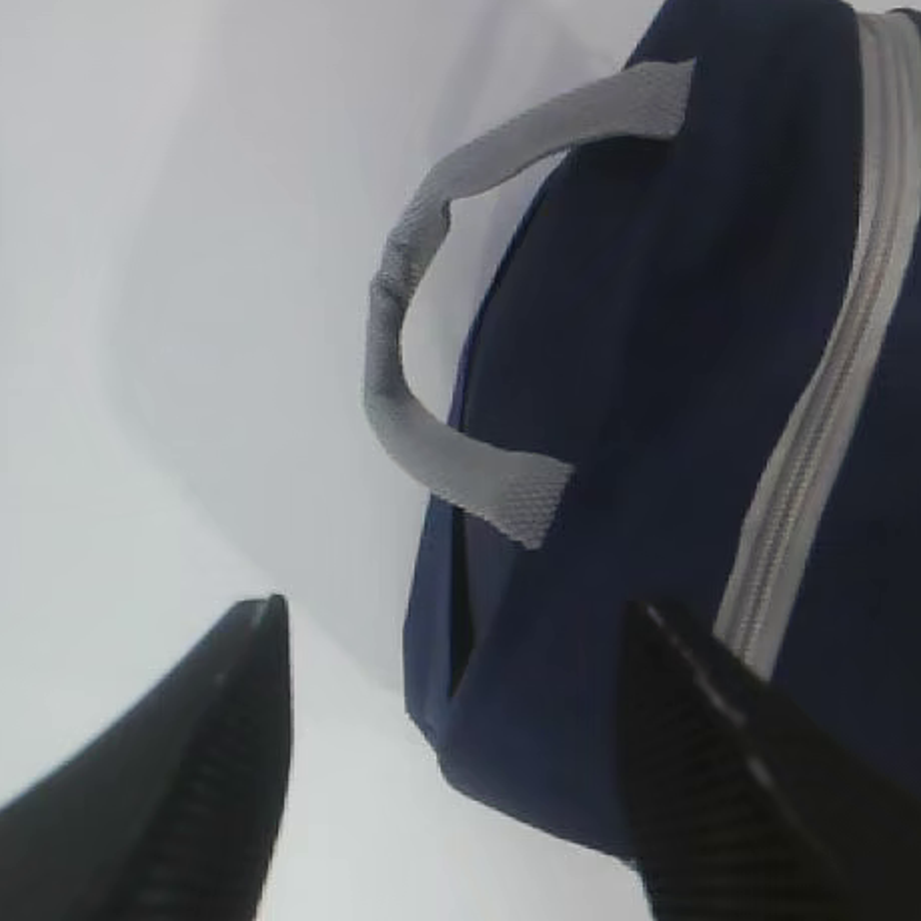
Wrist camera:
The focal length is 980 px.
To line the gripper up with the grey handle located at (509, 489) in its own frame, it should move 0.5 inches to the right and 0.9 inches down.
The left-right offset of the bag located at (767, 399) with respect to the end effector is 2.7 inches to the right.
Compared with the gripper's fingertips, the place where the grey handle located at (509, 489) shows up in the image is higher.
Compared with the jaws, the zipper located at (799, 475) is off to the right.
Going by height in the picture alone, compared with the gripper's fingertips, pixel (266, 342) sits higher.
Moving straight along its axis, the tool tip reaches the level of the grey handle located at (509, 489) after 3.9 inches.
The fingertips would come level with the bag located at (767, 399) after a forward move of 3.9 inches.
